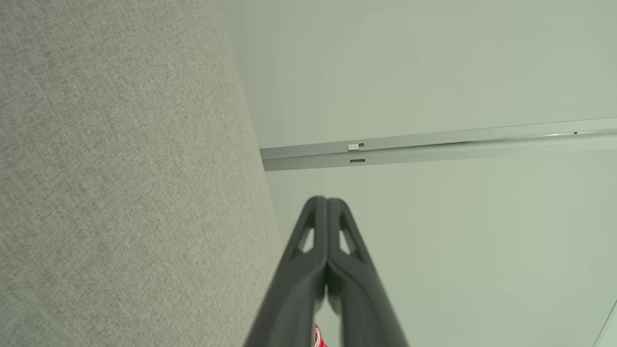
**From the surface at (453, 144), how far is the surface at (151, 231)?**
70.5 cm

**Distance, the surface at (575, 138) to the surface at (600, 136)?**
5.1 cm

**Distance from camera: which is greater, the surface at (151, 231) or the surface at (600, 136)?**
The surface at (600, 136)

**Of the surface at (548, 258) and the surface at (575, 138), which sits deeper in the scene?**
The surface at (548, 258)

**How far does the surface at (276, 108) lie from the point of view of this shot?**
76.3 cm

